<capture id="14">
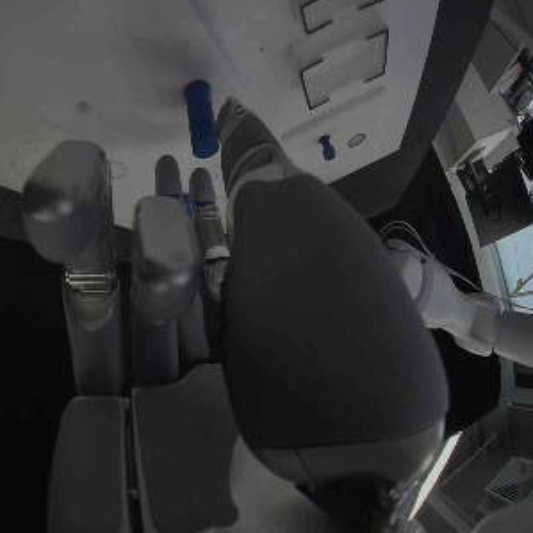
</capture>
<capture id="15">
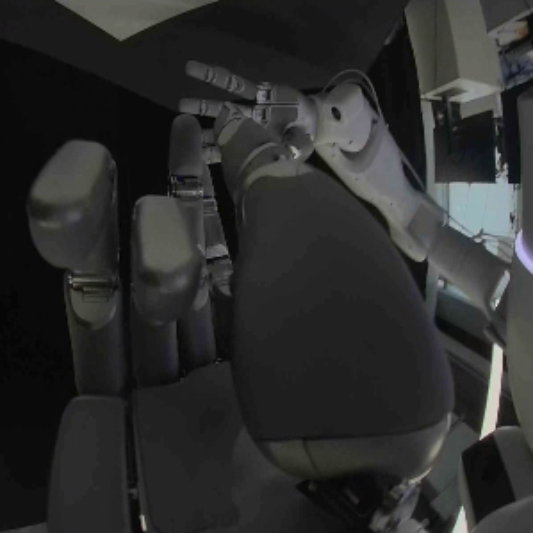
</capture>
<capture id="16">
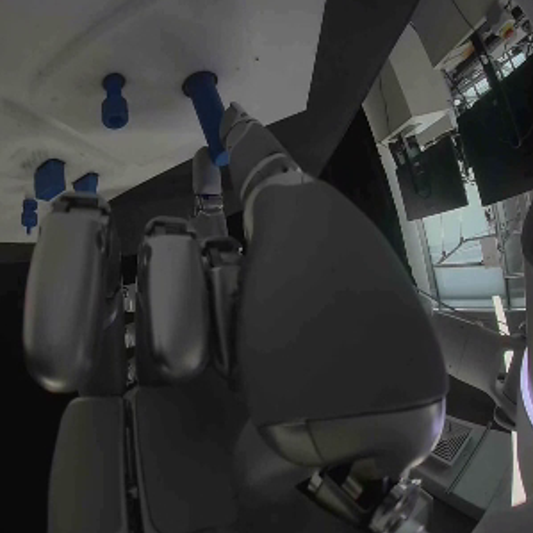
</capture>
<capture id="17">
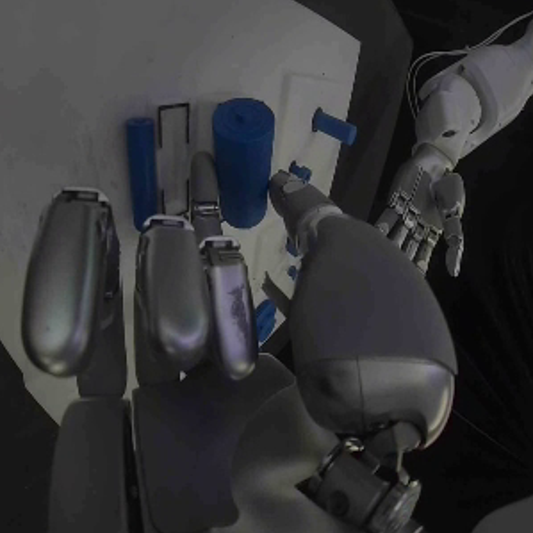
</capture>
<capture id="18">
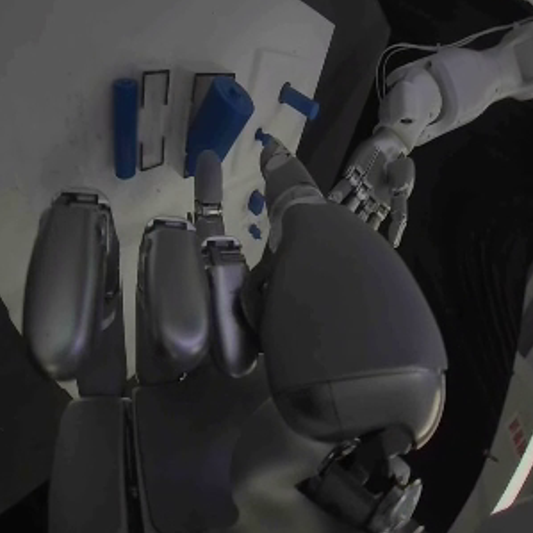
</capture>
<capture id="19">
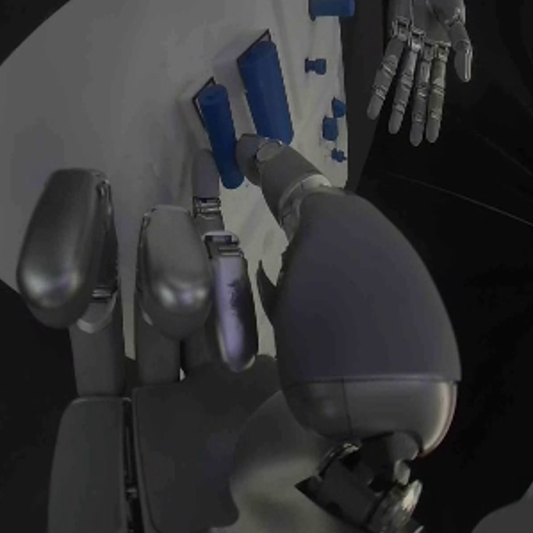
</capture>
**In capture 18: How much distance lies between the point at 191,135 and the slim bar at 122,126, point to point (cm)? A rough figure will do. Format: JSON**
{"answer_cm": 6}

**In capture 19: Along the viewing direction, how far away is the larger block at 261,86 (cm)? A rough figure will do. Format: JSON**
{"answer_cm": 13}

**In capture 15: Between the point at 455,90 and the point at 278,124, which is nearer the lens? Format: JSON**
{"answer": "point at 278,124"}

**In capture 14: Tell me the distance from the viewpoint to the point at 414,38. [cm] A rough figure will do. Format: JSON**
{"answer_cm": 14}

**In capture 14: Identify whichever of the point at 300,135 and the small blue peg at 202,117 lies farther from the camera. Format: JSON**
{"answer": "point at 300,135"}

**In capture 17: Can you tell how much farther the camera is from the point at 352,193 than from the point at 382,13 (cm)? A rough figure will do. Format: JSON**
{"answer_cm": 19}

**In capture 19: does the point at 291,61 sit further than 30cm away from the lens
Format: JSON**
{"answer": false}

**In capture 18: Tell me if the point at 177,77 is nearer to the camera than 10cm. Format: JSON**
{"answer": false}

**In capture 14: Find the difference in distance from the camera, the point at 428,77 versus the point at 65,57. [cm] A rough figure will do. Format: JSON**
{"answer_cm": 12}

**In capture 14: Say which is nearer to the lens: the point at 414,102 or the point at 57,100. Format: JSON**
{"answer": "point at 57,100"}

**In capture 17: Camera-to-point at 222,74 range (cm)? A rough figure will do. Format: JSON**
{"answer_cm": 13}

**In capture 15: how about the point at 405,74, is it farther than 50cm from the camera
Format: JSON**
{"answer": true}

